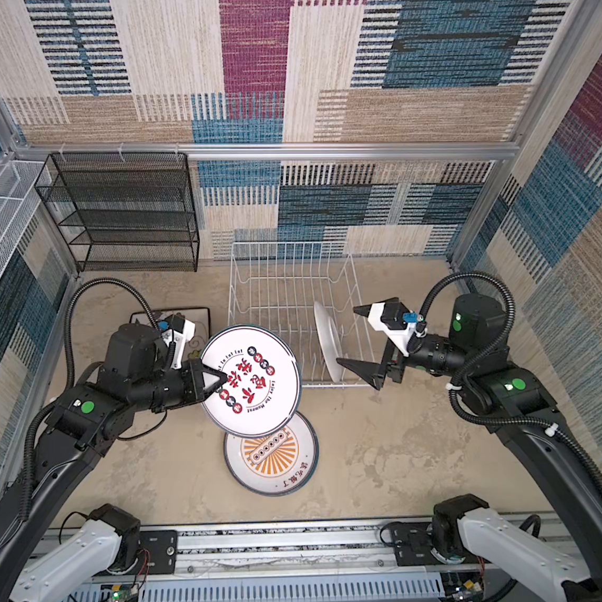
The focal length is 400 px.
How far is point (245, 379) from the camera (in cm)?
71.3
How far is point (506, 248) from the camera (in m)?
1.036
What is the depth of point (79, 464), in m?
0.458
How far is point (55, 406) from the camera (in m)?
0.489
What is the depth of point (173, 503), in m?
0.803
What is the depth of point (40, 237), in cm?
109.1
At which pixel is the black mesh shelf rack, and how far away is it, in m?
(116, 212), 1.117 m
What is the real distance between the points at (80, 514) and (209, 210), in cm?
78.4
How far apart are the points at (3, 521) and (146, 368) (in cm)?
22.3
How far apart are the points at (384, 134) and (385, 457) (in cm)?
74.5
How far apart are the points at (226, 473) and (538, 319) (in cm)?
78.7
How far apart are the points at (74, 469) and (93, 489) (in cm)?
42.9
